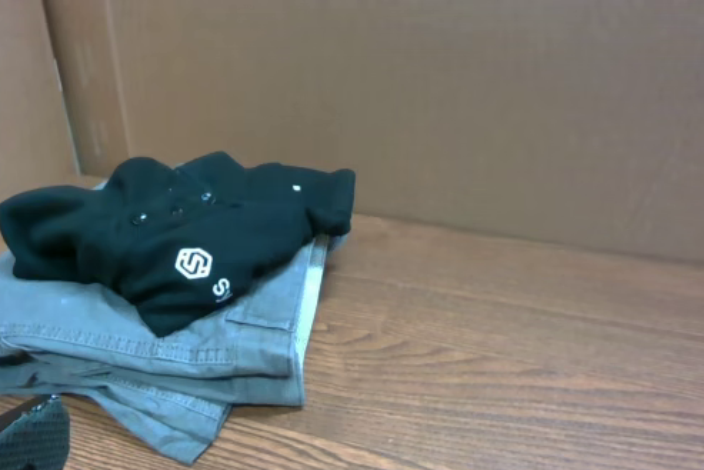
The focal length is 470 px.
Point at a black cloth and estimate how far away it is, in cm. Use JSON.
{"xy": [173, 236], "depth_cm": 31.2}
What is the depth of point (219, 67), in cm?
58.6
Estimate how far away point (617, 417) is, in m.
0.33
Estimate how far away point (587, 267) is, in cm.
52.1
